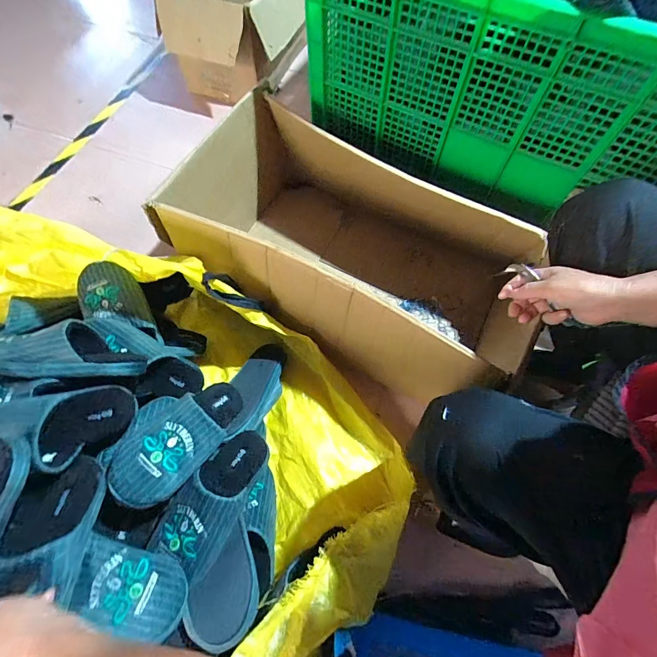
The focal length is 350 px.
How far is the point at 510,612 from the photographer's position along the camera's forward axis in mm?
628

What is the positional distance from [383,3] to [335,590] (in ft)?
3.323

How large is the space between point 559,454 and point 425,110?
72.8 cm

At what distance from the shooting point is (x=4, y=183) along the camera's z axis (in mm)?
1131

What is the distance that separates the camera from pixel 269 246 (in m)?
0.639

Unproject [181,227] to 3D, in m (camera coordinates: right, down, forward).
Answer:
(-0.291, -0.200, 0.697)

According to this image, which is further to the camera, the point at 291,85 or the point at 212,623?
the point at 291,85

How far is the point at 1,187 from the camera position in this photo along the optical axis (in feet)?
3.693

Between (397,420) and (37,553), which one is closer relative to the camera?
(37,553)

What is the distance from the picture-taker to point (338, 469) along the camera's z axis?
28.35 inches

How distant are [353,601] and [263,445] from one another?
28.0 cm

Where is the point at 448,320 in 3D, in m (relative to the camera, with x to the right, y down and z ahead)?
(0.300, -0.021, 0.881)

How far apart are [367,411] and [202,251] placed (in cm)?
48.7

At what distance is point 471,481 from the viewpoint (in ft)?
1.252

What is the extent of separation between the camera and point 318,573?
0.544 m

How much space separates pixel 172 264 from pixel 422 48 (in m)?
0.627

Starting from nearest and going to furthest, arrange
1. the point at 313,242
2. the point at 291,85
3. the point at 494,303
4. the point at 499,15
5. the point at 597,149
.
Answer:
the point at 499,15
the point at 597,149
the point at 494,303
the point at 313,242
the point at 291,85

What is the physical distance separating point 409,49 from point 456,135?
0.617ft

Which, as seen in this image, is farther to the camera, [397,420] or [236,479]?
[397,420]

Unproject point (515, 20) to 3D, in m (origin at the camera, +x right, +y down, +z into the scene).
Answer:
(0.302, -0.496, 0.569)

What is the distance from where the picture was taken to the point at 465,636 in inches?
23.73

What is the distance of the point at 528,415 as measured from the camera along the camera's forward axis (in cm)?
38.5

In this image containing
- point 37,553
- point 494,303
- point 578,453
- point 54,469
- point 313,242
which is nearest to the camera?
point 578,453
